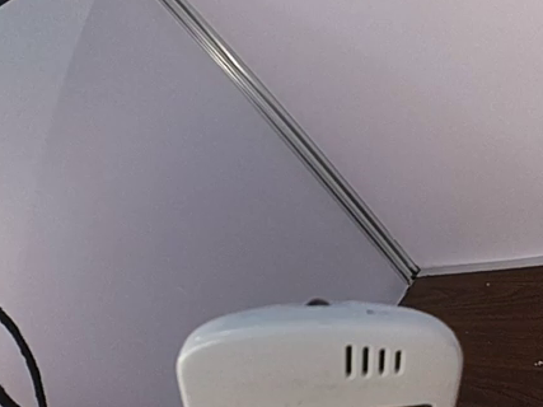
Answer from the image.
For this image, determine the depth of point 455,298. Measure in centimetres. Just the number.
67.1
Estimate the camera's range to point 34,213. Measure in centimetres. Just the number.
62.8
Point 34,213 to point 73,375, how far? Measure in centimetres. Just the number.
26.3
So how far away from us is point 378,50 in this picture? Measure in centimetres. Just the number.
58.1
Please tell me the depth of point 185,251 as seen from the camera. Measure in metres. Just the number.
0.717
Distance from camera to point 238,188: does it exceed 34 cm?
yes
